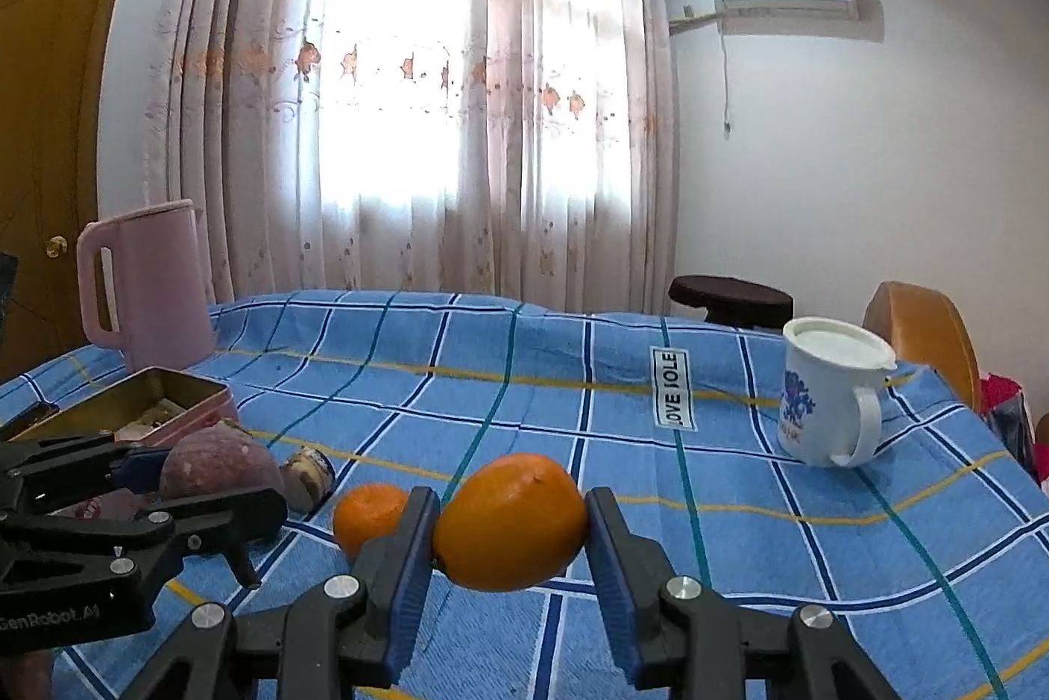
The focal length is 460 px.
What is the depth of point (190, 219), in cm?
45.7
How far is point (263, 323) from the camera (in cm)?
54.3
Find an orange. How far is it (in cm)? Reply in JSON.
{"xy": [510, 521], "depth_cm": 10.0}
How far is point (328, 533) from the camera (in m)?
0.239
